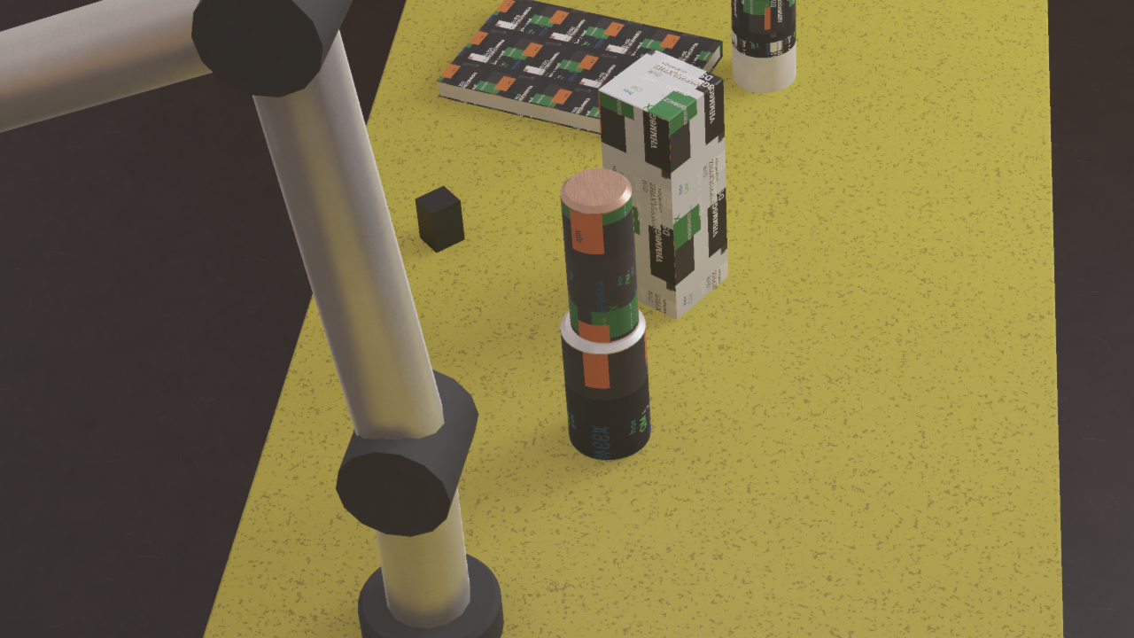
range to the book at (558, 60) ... 2.4 m
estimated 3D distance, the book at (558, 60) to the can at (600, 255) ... 0.6 m
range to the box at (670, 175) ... 2.0 m
